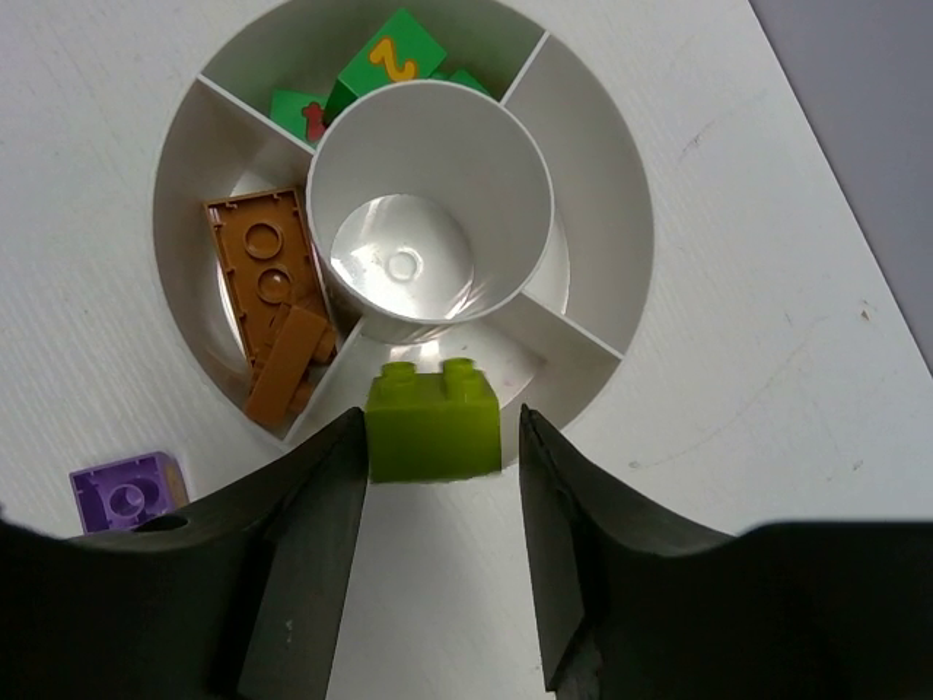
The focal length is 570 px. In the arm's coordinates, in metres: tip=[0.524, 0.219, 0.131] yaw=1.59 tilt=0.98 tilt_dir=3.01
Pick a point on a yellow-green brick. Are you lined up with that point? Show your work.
Yellow-green brick: pixel (433, 426)
Where the gripper would land if it went straight down: (442, 422)
Gap right in the picture: about -0.005 m
Gap up in the picture: about -0.001 m
Picture right, in the arm's axes = (cos(yaw), sin(yaw)) = (cos(1.59), sin(1.59)) = (-0.019, 1.000)
Picture up, in the arm's axes = (-sin(yaw), cos(yaw)) = (-1.000, -0.019)
Move = gap right * picture right + gap up * picture up = -0.005 * (-0.019, 1.000) + (-0.001) * (-1.000, -0.019) = (0.001, -0.005) m
New position = tip + move = (0.524, 0.219) + (0.001, -0.005) = (0.525, 0.214) m
Distance to move = sqrt(0.001^2 + (-0.005)^2) = 0.005 m
Lined up (within 0.02 m)? 0.005 < 0.02, so yes
